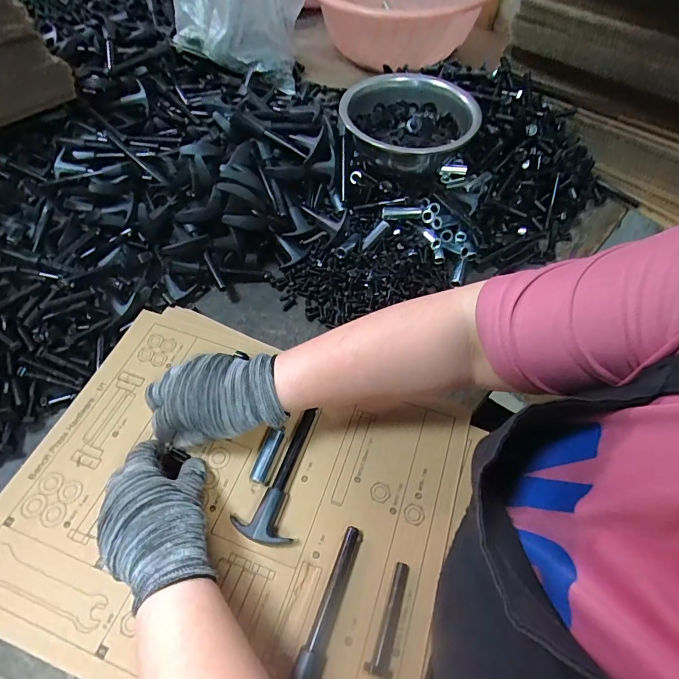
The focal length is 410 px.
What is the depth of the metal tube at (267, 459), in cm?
37.5
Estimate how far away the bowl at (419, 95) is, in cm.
53.0
